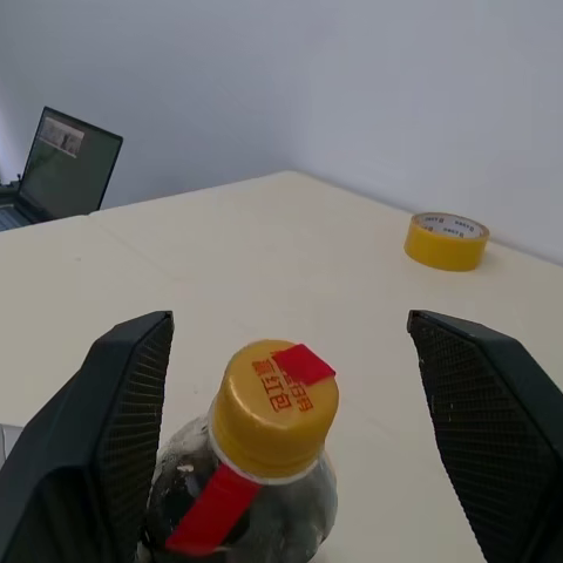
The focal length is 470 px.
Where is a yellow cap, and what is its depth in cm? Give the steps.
Location: (271, 421)
Edges: (220, 390), (328, 428)
Size in pixels = sqrt((328 - 220)**2 + (428 - 390)**2) = 114 px
Real size ~ 2.6 cm
Distance from the camera = focal length * real size / size in pixels = 470 * 2.6 / 114 = 10.7 cm
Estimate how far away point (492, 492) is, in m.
0.072
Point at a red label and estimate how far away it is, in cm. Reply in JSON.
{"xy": [228, 495], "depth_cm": 11.4}
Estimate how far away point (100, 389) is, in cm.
6.8
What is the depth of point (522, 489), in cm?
6.5
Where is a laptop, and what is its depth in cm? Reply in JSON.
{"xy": [74, 155], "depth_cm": 89.2}
